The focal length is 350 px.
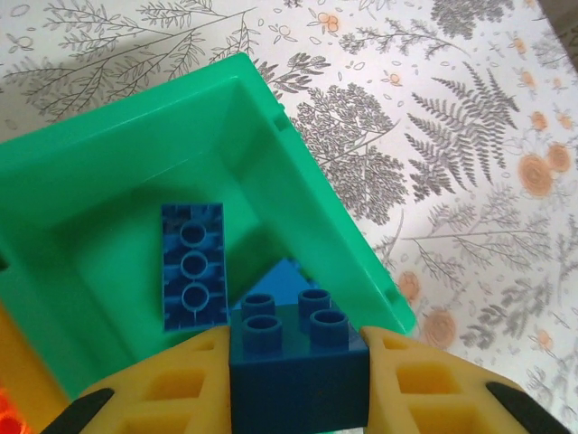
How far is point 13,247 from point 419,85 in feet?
0.942

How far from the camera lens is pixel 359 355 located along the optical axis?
0.077m

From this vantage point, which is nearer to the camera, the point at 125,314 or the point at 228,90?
the point at 228,90

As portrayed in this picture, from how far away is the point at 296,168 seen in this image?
150mm

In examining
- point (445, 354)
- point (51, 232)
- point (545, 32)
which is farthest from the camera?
point (545, 32)

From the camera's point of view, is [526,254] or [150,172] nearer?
[150,172]

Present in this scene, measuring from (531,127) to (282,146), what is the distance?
29.3cm

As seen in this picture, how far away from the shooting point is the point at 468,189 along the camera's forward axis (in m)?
0.285

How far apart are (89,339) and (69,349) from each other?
21 mm

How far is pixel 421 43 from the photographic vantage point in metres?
0.297

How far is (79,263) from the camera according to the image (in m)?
0.180

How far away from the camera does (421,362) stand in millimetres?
72

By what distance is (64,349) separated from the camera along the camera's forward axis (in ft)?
0.356

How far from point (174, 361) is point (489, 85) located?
0.350 meters

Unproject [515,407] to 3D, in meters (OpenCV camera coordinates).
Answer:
(0.036, 0.031, 0.057)

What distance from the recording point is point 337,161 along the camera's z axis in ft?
0.813

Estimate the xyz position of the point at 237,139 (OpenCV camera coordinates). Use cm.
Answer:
(-2.8, -4.0, 18.1)
